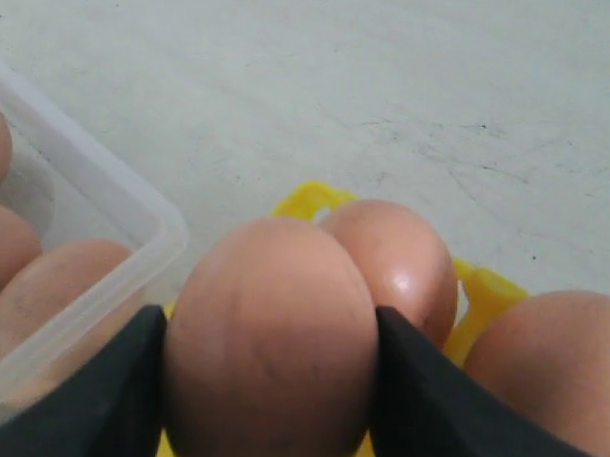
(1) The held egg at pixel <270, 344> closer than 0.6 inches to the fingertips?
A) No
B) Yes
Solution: A
